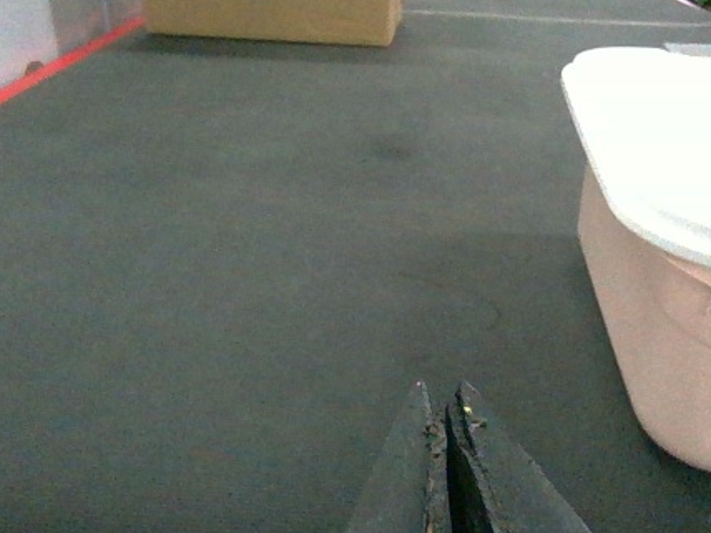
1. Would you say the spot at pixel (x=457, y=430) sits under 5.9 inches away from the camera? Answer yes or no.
yes
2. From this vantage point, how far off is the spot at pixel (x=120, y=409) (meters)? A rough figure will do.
0.42 meters
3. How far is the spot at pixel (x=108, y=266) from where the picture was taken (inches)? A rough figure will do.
22 inches
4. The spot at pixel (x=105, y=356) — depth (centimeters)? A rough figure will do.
46 centimeters
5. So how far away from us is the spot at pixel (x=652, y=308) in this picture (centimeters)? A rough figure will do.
35 centimeters
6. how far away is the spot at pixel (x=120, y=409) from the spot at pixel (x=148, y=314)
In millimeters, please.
98 millimeters
